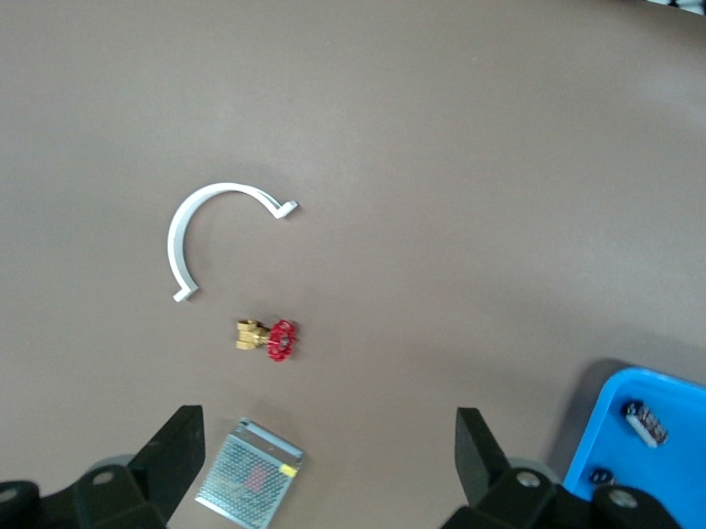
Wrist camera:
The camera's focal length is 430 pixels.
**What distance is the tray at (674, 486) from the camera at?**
approximately 521 millimeters

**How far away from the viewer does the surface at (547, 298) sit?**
approximately 520 millimeters

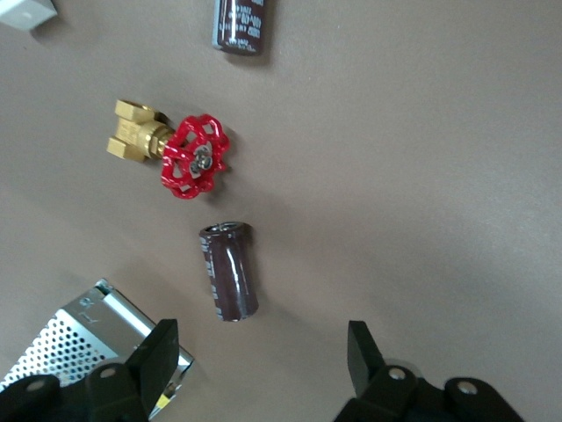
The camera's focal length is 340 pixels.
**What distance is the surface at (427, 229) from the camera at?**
approximately 222 millimeters

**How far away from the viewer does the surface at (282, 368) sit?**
approximately 261 millimeters

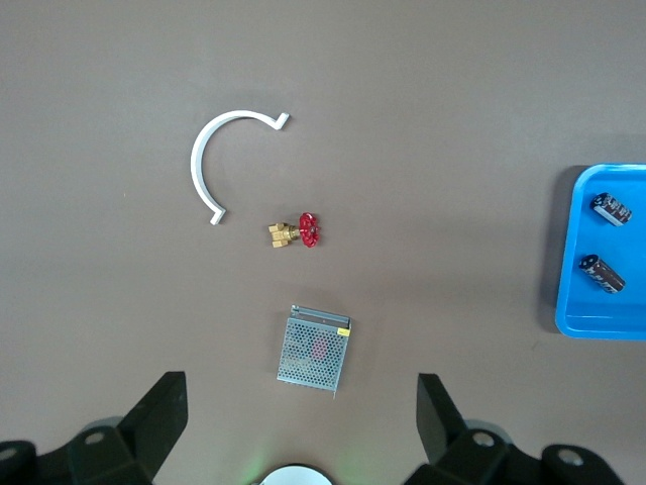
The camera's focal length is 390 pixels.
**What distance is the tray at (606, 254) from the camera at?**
approximately 596 millimeters

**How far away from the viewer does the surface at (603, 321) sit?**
approximately 607 millimeters

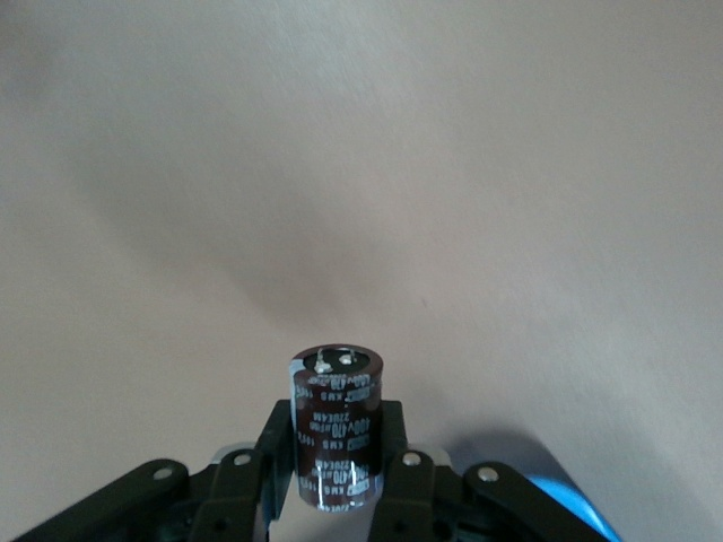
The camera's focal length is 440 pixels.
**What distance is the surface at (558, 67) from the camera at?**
approximately 206 millimeters

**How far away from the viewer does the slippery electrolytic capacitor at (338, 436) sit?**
approximately 129 millimeters

